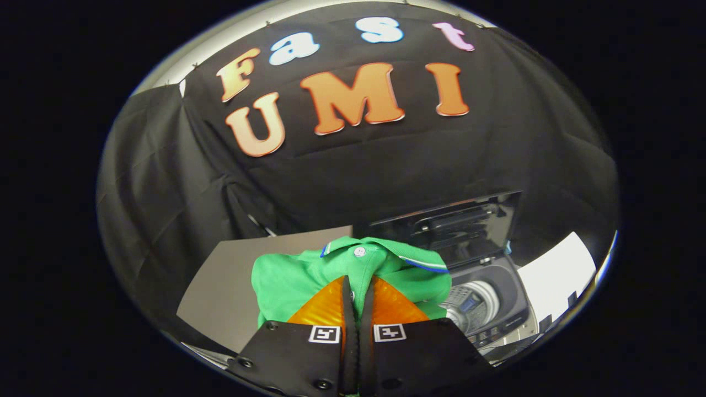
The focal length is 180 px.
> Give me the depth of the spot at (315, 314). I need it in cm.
~8.0 centimetres.
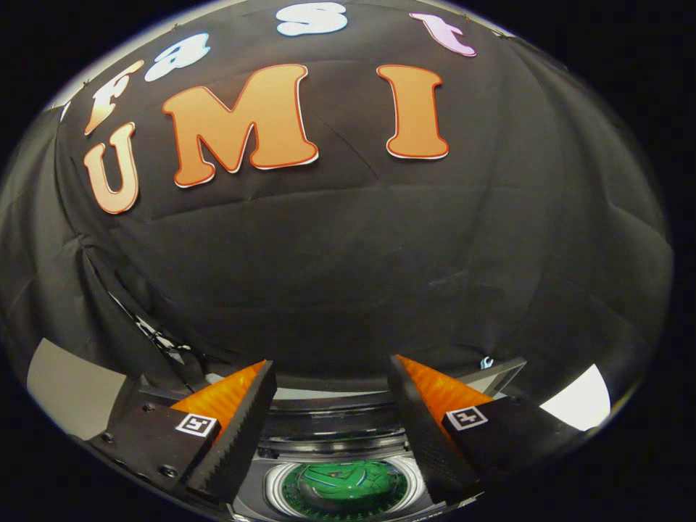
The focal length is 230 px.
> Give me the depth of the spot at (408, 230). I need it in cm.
~64.0 centimetres.
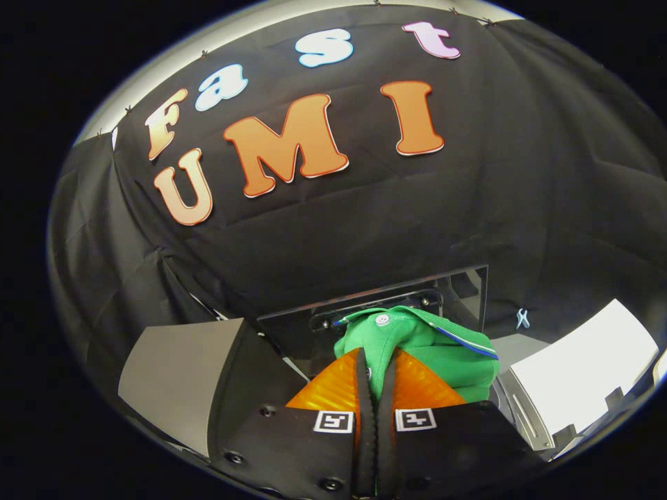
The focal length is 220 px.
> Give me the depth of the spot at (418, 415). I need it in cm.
~5.5 centimetres.
